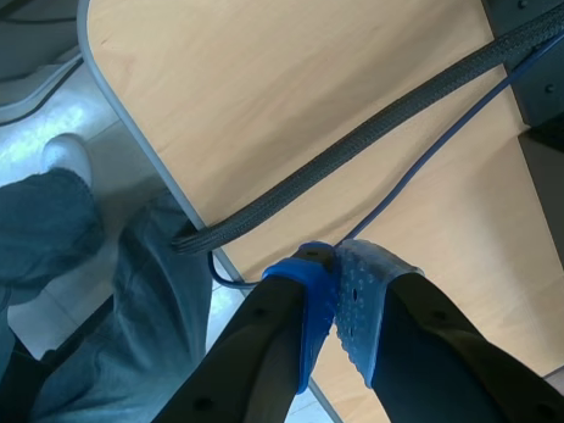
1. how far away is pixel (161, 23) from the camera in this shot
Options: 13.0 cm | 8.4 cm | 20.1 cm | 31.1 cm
31.1 cm
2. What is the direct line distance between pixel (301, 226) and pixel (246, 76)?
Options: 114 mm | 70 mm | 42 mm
114 mm
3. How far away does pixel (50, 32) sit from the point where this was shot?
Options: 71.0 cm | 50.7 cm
71.0 cm
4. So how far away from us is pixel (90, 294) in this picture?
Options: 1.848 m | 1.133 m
1.133 m
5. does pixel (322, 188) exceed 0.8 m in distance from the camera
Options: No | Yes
No
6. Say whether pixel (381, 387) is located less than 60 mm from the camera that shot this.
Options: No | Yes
No
